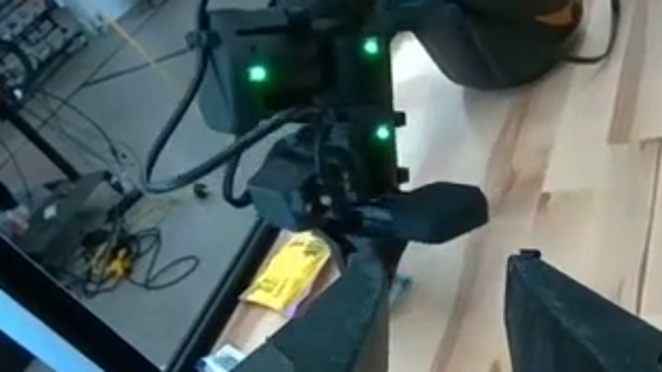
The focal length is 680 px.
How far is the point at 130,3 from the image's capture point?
592.8 cm

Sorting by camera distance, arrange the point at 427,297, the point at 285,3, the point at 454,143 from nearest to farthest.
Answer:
the point at 285,3 → the point at 427,297 → the point at 454,143

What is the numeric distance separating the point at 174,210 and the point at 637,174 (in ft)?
8.633

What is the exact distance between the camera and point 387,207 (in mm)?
454

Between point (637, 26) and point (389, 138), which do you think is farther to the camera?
point (637, 26)

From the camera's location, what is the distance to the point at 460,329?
458 mm

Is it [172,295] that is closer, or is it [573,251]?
[573,251]

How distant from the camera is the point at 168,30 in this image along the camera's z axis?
4.972 m

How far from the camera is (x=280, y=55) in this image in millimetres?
423

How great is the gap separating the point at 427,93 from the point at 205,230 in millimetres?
2053

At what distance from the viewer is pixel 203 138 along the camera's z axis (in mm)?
3294

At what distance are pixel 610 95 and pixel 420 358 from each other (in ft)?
0.881

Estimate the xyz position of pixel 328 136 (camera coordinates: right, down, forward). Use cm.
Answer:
(0.0, -3.2, 44.6)

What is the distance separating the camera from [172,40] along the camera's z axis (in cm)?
474.6

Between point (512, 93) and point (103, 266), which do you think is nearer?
point (512, 93)

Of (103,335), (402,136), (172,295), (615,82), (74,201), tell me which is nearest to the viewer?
(615,82)

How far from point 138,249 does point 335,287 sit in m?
2.893

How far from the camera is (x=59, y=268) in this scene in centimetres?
311.5

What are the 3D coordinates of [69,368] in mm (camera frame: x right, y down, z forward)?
(-669, 471, 1814)

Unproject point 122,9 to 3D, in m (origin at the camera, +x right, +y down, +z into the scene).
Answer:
(-1.777, -1.517, 5.906)

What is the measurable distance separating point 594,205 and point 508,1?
7.66 inches

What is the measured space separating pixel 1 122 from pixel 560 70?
3439 millimetres

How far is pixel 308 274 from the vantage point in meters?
0.588
